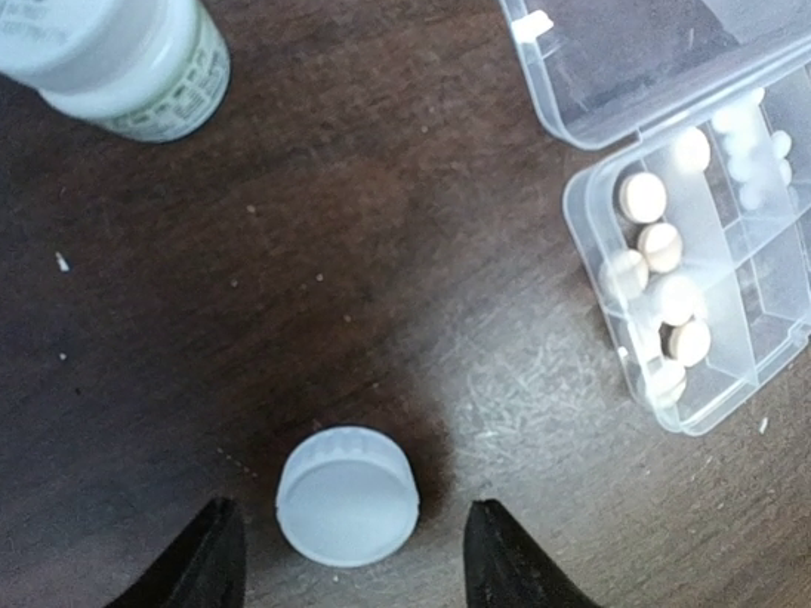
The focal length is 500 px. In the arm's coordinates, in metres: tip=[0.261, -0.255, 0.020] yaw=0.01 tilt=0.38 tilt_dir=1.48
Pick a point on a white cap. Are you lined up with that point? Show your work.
White cap: pixel (348, 500)
Going straight down, the gripper lands at: (356, 525)
Offset right in the image ≈ -0.001 m
Offset up in the image ≈ 0.007 m
Image right, in the arm's axes = (cos(yaw), sin(yaw)) = (cos(0.01), sin(0.01)) = (1.000, 0.010)
Image up, in the arm's axes = (-sin(yaw), cos(yaw)) = (-0.010, 1.000)
Move = offset right · image right + offset up · image up = -0.001 · (1.000, 0.010) + 0.007 · (-0.010, 1.000) = (-0.001, 0.007) m
Goal = tip + move = (0.261, -0.255) + (-0.001, 0.007) = (0.260, -0.248) m
Length of the move = √((-0.001)² + 0.007²) = 0.007 m
Lined up (within 0.02 m)? 0.007 < 0.02, so yes
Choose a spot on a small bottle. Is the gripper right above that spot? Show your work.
Small bottle: pixel (89, 17)
Going straight down, the gripper lands at: (356, 525)
Offset right in the image ≈ -0.032 m
Offset up in the image ≈ 0.084 m
Image right, in the arm's axes = (cos(yaw), sin(yaw)) = (cos(0.01), sin(0.01)) = (1.000, 0.010)
Image up, in the arm's axes = (-sin(yaw), cos(yaw)) = (-0.010, 1.000)
Move = offset right · image right + offset up · image up = -0.032 · (1.000, 0.010) + 0.084 · (-0.010, 1.000) = (-0.033, 0.084) m
Goal = tip + move = (0.261, -0.255) + (-0.033, 0.084) = (0.228, -0.171) m
Length of the move = √((-0.033)² + 0.084²) = 0.090 m
Lined up (within 0.02 m)? 0.090 ≥ 0.02, so no
